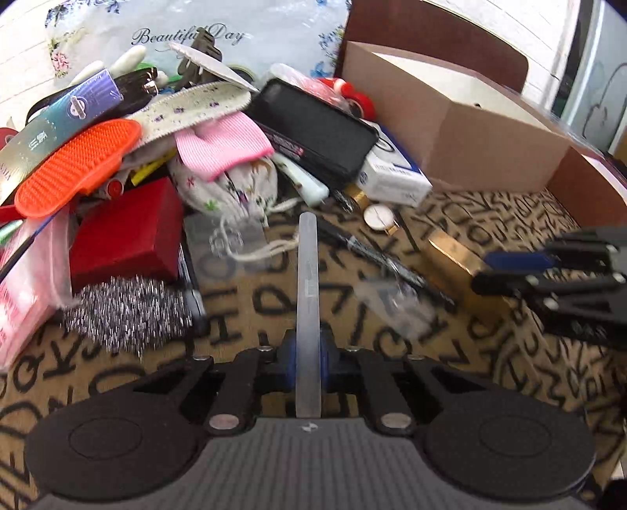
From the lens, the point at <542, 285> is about 5.0 inches away.
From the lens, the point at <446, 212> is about 11.1 inches away.
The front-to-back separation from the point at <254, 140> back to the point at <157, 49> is 3.2 inches.
